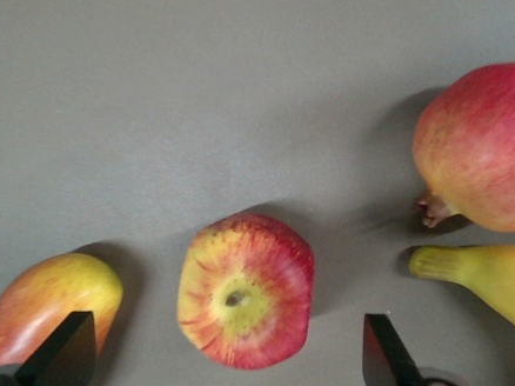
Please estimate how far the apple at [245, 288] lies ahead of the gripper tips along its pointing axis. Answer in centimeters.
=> approximately 3.8 centimeters
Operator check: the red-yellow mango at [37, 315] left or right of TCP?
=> left
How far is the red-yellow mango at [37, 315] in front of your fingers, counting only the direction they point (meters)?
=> approximately 0.063 meters
